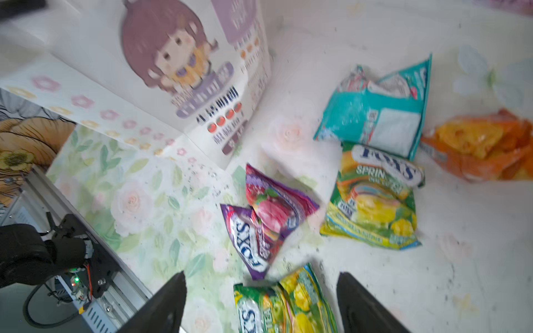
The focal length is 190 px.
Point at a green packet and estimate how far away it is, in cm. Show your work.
Pixel: (289, 307)
Opposite edges: (237, 310), (324, 297)
Size in pixels = sqrt((324 - 237)^2 + (310 - 297)^2) = 88 px
Actual size: about 12.8 cm
Depth = focal length * actual size / size in pixels = 190 * 12.8 / 88 = 27.6 cm
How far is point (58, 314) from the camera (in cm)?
39.4
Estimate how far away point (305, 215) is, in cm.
28.6
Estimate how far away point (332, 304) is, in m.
0.28
